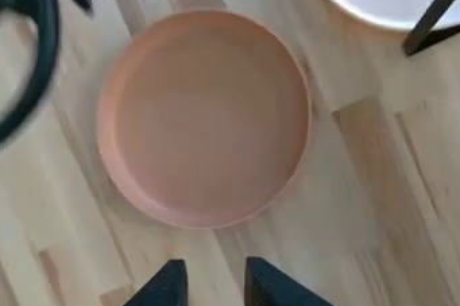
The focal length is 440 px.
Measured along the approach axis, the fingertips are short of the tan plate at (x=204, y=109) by 30 centimeters.
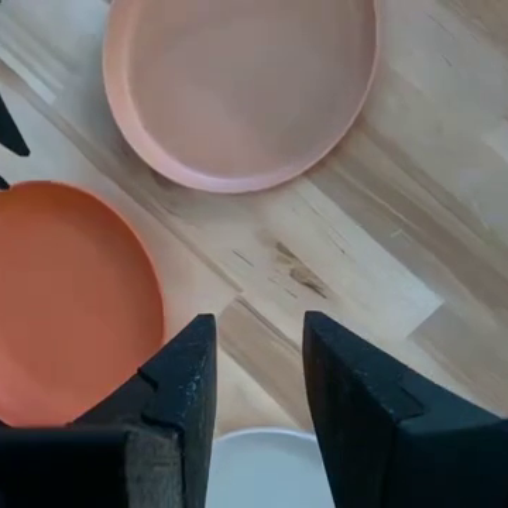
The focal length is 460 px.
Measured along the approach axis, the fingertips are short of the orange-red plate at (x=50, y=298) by 24 centimeters.
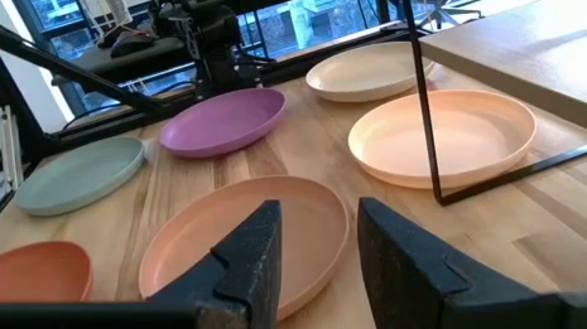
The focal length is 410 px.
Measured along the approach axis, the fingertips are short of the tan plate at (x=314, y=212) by 25 centimeters.
